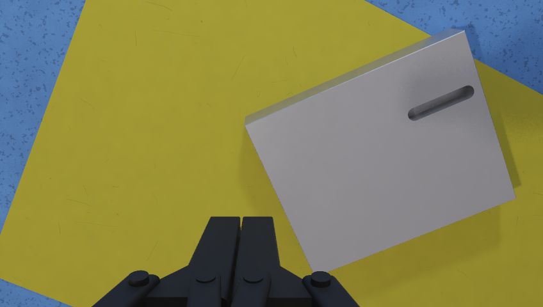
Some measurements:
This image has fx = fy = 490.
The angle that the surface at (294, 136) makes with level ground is 0 deg.
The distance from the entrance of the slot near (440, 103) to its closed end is 0.013 metres.
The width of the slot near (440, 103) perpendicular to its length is 0.010 metres.
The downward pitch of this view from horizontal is 73 deg.
